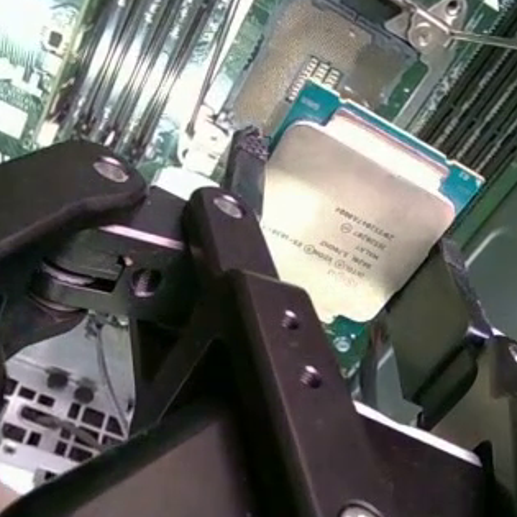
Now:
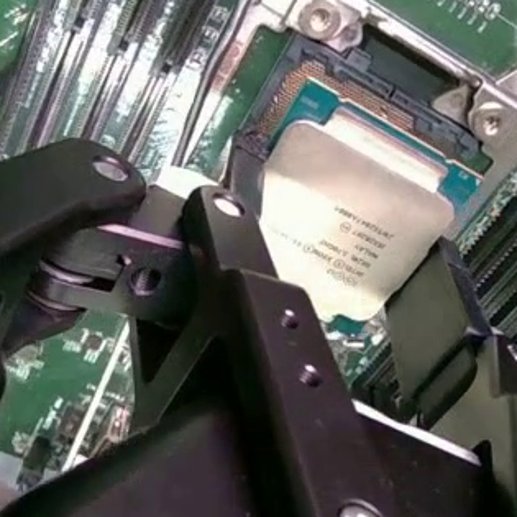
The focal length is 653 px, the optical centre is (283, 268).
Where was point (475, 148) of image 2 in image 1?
[414, 57]
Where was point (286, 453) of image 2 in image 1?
on the gripper
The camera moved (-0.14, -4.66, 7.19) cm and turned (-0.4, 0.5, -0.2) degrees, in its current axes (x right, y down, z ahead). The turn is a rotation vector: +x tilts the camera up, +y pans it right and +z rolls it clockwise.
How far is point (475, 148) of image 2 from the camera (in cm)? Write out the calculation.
Match in image 1: (414, 57)
Lens distortion: small
Corrected for the turn = (414, 57) rotated by (0.4, -0.5, 0.2) degrees = (409, 53)
Parallax in y = 53 - 148 = -95 px
Pixels from centre = 53 - 268 = -215 px
Depth = (focal length * move down - pixels from centre * move ahead) / parallax = (653 * (-4.66) - (-215) * 7.19) / (-95) = (-3042.98 - (-1545.85)) / (-95) = -1497.13 / (-95) = 15.8 cm
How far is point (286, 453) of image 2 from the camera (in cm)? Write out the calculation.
Match in image 1: it moves with the camera, so can't triangulate
Depth: about 6.9 cm
